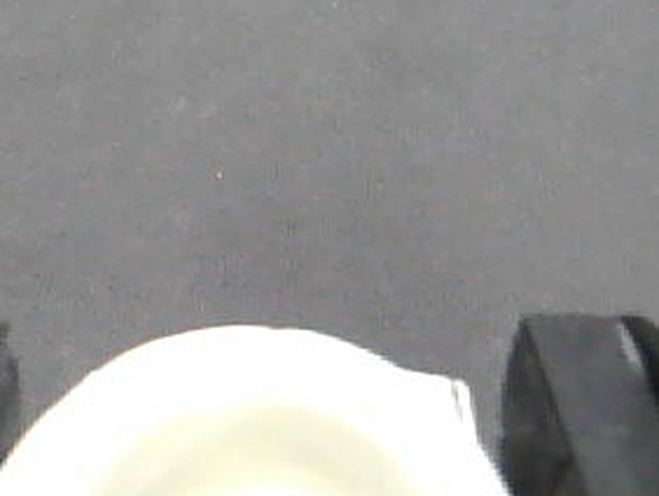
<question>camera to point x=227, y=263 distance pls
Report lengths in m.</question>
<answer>It's roughly 0.568 meters from the lens.</answer>
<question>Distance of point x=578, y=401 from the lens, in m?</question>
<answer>About 0.098 meters.</answer>
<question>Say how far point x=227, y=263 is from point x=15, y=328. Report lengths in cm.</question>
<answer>Somewhere around 10.5 centimeters.</answer>
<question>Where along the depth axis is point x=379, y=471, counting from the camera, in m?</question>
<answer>Roughly 0.103 meters.</answer>
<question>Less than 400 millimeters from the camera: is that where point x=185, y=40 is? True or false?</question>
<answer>false</answer>
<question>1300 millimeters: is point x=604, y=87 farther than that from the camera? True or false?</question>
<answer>false</answer>
